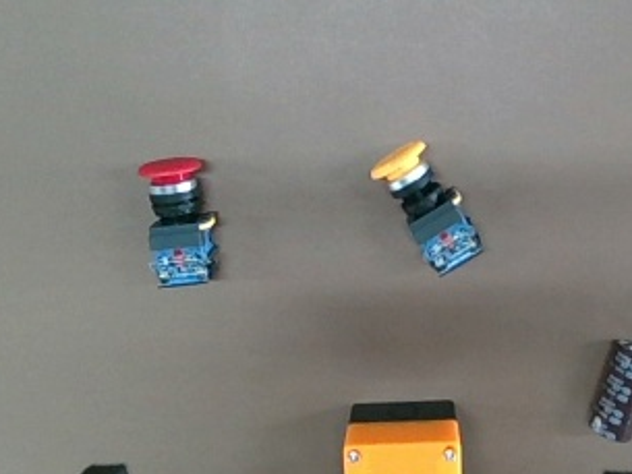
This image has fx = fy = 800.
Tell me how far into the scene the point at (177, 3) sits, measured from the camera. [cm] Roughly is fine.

51 centimeters.

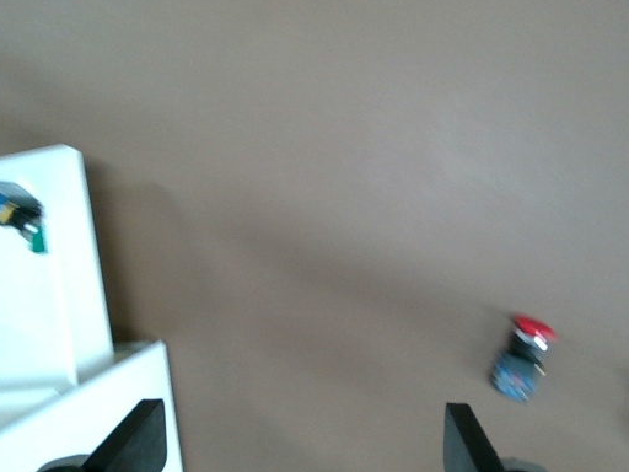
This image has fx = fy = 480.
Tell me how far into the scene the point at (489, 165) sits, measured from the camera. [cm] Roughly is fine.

47 centimeters.

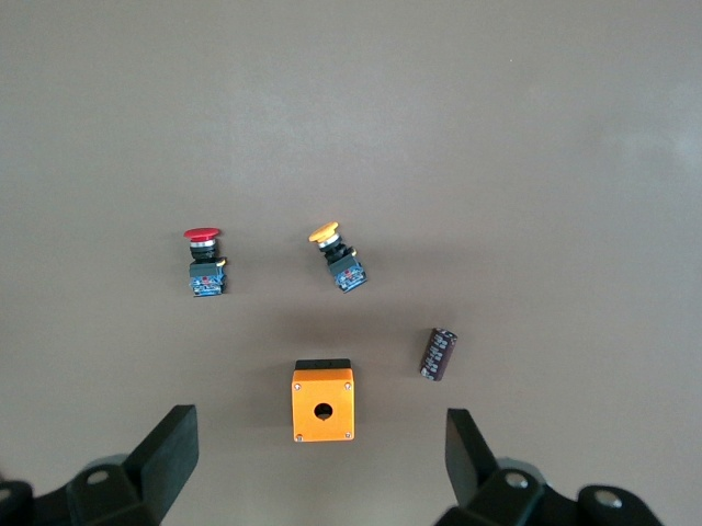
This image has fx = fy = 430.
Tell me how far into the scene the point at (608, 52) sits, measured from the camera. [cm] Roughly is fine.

49 centimeters.

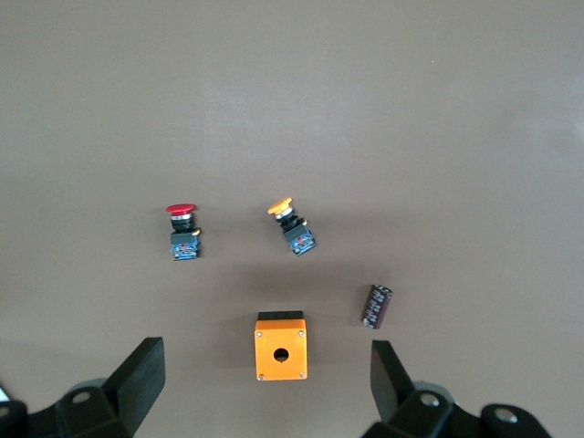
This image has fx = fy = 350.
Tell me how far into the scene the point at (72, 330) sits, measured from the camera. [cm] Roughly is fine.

55 centimeters.

